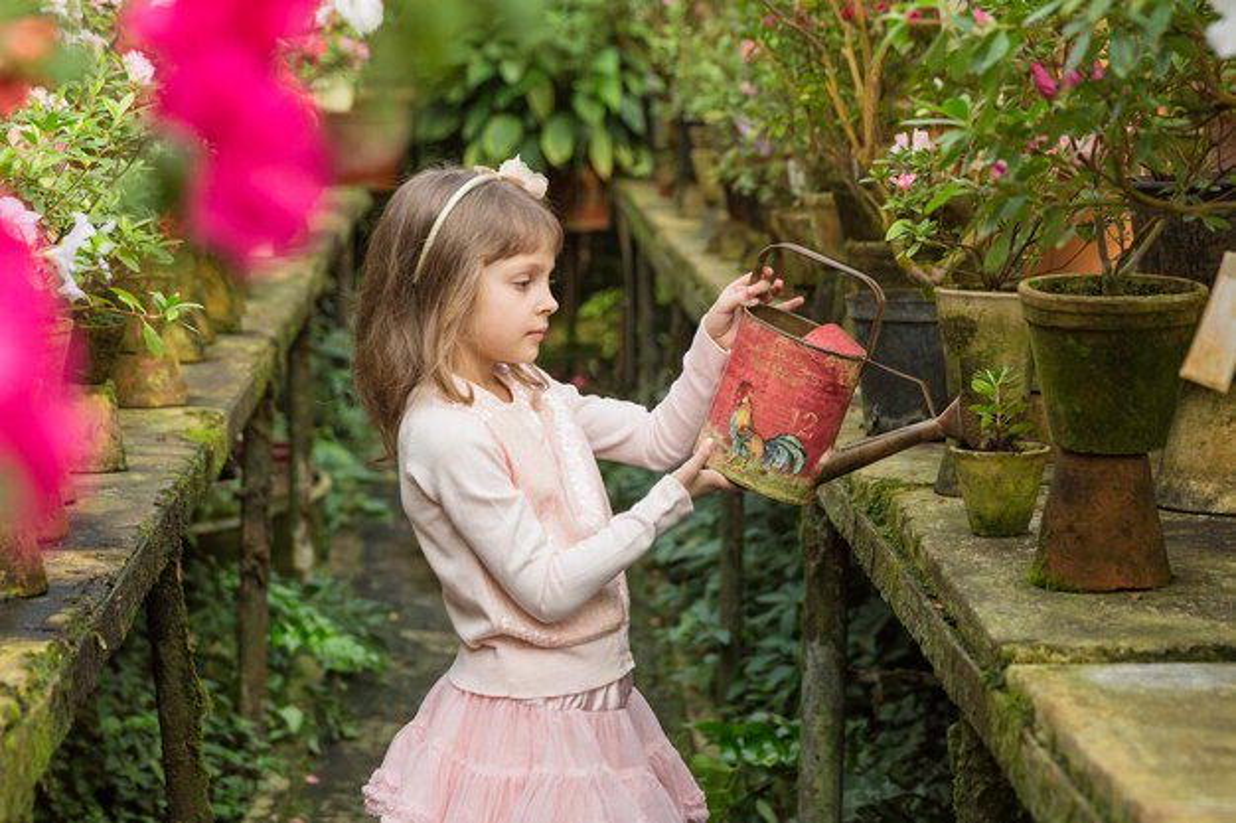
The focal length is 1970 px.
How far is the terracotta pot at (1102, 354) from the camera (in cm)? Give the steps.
Edges: (1018, 293), (1208, 293)
Actual size ≈ 24.5 cm
Size in the image = 1208 - 1018 = 190 px
Distance from the camera = focal length · actual size / size in the image = 1970 · 24.5 / 190 = 254.0 cm
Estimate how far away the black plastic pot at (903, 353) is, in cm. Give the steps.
Edges: (861, 286), (884, 432)
Actual size ≈ 28.1 cm
Size in the image = √((884 - 861)² + (432 - 286)²) = 148 px
Distance from the camera = focal length · actual size / size in the image = 1970 · 28.1 / 148 = 374.0 cm
